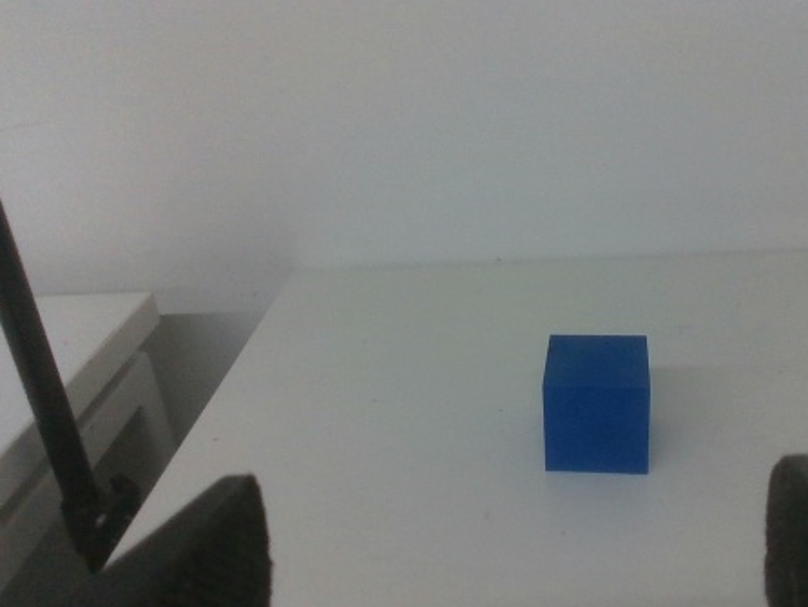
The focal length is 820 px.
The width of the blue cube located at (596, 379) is 50 millimeters.
